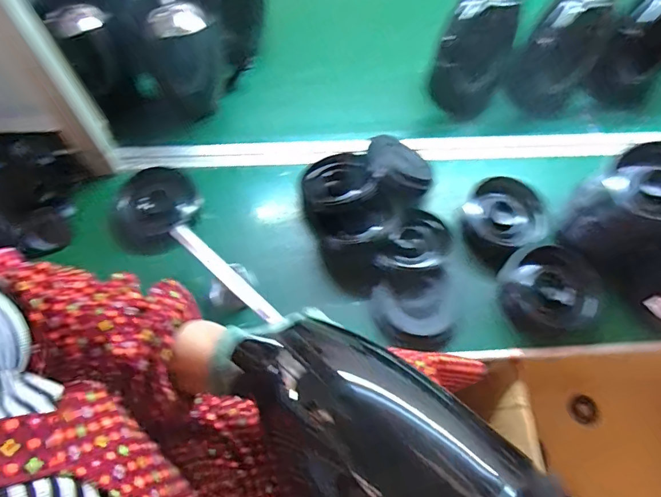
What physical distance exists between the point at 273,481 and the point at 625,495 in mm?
856

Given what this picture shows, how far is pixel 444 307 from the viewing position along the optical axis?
2.033 feet

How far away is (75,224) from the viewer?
2.179ft

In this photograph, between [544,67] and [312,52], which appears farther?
[312,52]

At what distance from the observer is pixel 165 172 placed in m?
0.712

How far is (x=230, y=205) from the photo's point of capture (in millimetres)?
715

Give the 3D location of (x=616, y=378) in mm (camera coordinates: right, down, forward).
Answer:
(598, 271, 934)

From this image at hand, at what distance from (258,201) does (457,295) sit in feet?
1.110

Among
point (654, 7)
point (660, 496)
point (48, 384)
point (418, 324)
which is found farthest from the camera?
point (660, 496)

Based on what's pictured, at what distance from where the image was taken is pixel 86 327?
0.364 metres

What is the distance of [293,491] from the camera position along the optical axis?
46.0 centimetres

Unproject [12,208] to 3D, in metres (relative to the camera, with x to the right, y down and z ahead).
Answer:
(-0.453, -0.057, 0.637)

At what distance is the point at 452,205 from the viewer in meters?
0.724

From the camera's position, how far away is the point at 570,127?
83.2 centimetres

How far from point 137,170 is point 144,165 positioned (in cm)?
1.4

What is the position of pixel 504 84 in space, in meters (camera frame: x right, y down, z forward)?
(0.300, -0.284, 0.773)

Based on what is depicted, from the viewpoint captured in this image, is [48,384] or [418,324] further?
[418,324]

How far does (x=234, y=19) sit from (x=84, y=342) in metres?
0.580

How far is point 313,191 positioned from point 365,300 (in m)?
0.194

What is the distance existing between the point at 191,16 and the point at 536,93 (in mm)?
589

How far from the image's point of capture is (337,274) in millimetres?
656

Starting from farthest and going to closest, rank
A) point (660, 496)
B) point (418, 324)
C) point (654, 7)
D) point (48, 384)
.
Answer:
1. point (660, 496)
2. point (654, 7)
3. point (418, 324)
4. point (48, 384)

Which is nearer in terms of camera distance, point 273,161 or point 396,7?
point 273,161
